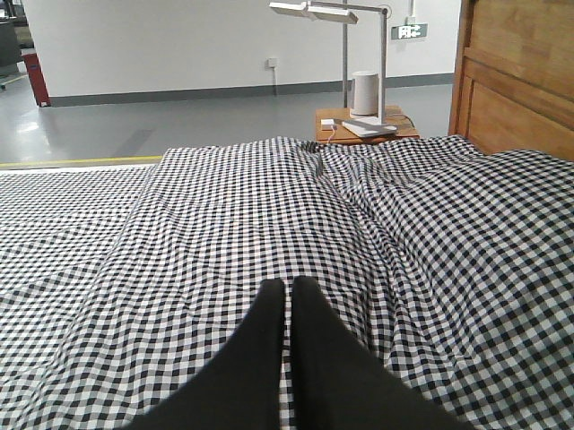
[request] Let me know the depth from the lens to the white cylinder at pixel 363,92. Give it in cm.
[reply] Looks like 190.3 cm.
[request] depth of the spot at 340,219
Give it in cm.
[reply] Depth: 97.8 cm.
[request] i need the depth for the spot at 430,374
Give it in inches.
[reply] Around 24.2 in.
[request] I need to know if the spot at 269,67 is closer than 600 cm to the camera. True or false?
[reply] True
